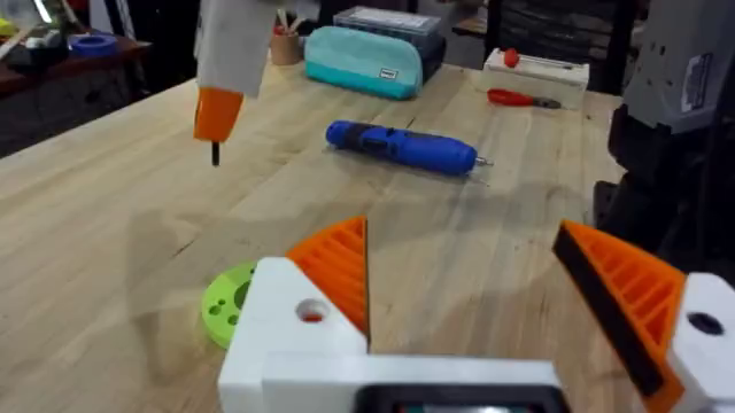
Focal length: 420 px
Q: Where in the image do you see a screwdriver, and how far from the camera (in centimeters)?
A: (401, 146), 55 centimeters
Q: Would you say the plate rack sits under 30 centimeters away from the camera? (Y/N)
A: Plate rack not found.
